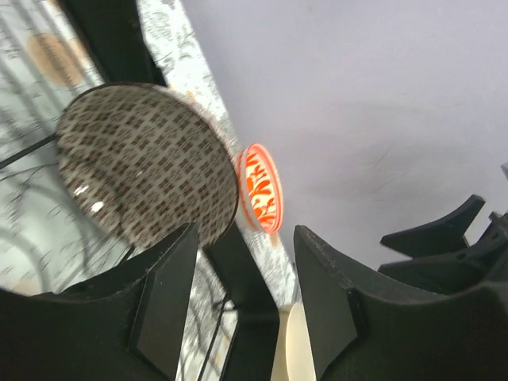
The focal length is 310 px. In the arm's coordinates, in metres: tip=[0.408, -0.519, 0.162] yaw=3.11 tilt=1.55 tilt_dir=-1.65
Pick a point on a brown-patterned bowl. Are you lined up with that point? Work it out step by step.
Brown-patterned bowl: pixel (145, 164)
Spot straight below the gripper: (60, 275)
Gap right in the image: about -0.014 m (measured parallel to the ground, though from here the point appears right of the landing spot)
Gap up in the image: about 0.056 m
Image right, in the arm's axes = (cos(yaw), sin(yaw)) = (cos(3.11), sin(3.11)) = (-1.000, 0.032)
Image up, in the arm's axes = (-sin(yaw), cos(yaw)) = (-0.032, -1.000)
Move = gap right * image right + gap up * image up = -0.014 * (-1.000, 0.032) + 0.056 * (-0.032, -1.000) = (0.012, -0.056) m
New position = tip + move = (0.408, -0.519) + (0.012, -0.056) = (0.420, -0.575) m
Length of the move = sqrt(0.012^2 + (-0.056)^2) = 0.057 m
Lined up (within 0.02 m)? 0.057 >= 0.02, so no
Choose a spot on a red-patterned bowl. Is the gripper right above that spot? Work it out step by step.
Red-patterned bowl: pixel (262, 202)
Spot straight below the gripper: (60, 275)
Gap right in the image: about 0.215 m
Gap up in the image: about 0.177 m
Image right, in the arm's axes = (cos(yaw), sin(yaw)) = (cos(3.11), sin(3.11)) = (-1.000, 0.032)
Image up, in the arm's axes = (-sin(yaw), cos(yaw)) = (-0.032, -1.000)
Move = gap right * image right + gap up * image up = 0.215 * (-1.000, 0.032) + 0.177 * (-0.032, -1.000) = (-0.221, -0.170) m
New position = tip + move = (0.408, -0.519) + (-0.221, -0.170) = (0.187, -0.689) m
Length of the move = sqrt((-0.221)^2 + (-0.170)^2) = 0.279 m
Lined up (within 0.02 m)? 0.279 >= 0.02, so no
